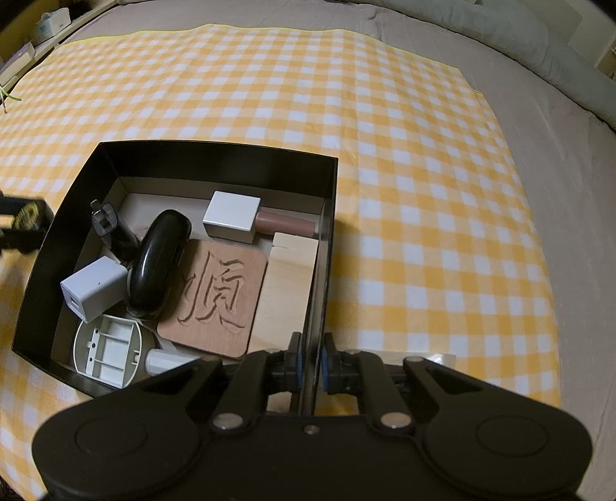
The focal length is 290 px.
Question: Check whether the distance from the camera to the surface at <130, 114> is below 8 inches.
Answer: No

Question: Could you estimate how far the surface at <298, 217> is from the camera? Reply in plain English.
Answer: Relative to the camera, the surface at <298, 217> sits at a depth of 9.4 inches.

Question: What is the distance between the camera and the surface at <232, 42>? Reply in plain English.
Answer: From the viewpoint of this photo, the surface at <232, 42> is 14.9 inches away.

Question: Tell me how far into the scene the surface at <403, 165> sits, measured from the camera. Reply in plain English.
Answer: The z-distance from the camera to the surface at <403, 165> is 11.3 inches.

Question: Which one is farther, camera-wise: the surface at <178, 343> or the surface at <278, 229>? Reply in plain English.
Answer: Depth comparison of the surface at <178, 343> and the surface at <278, 229>: the farther is the surface at <278, 229>.

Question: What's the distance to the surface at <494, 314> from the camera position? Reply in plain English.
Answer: The distance from the camera to the surface at <494, 314> is 9.1 inches.

